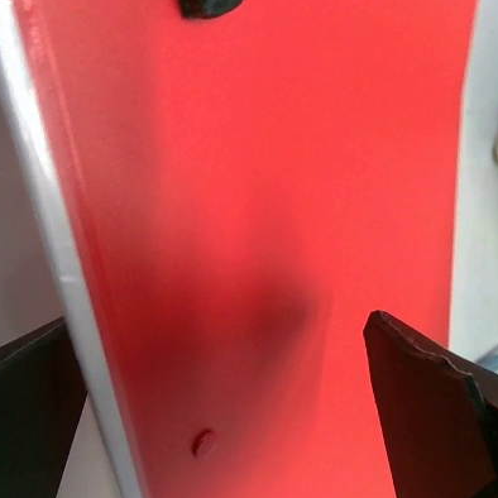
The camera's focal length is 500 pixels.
how far is the red folder @ [255, 158] away from the gripper tips
(Unit: m) Just the number.
0.051
